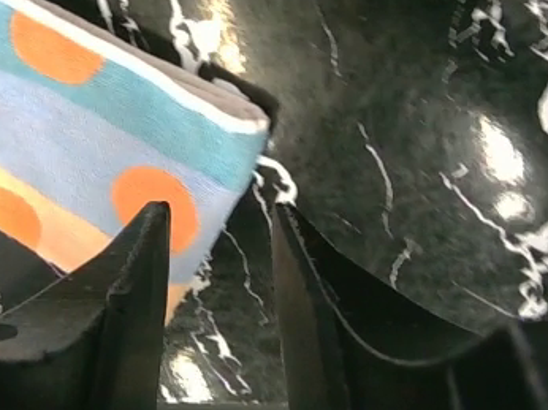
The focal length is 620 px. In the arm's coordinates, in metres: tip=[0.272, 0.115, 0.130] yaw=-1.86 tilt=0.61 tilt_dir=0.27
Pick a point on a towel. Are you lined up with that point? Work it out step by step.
Towel: pixel (10, 106)
Spot straight below the gripper: (325, 87)
Error right in the image ≈ -0.144 m
Error up in the image ≈ -0.017 m
Image right, in the arm's axes = (cos(yaw), sin(yaw)) = (cos(-1.86), sin(-1.86)) = (-0.285, -0.958)
Image up, in the arm's axes = (-sin(yaw), cos(yaw)) = (0.958, -0.285)
Move = error right × image right + error up × image up = -0.144 × (-0.285, -0.958) + (-0.017) × (0.958, -0.285) = (0.025, 0.143) m
Goal = tip + move = (0.272, 0.115) + (0.025, 0.143) = (0.297, 0.258) m
Distance to move = √(0.025² + 0.143²) = 0.145 m
Lined up (within 0.02 m)? 0.145 ≥ 0.02, so no
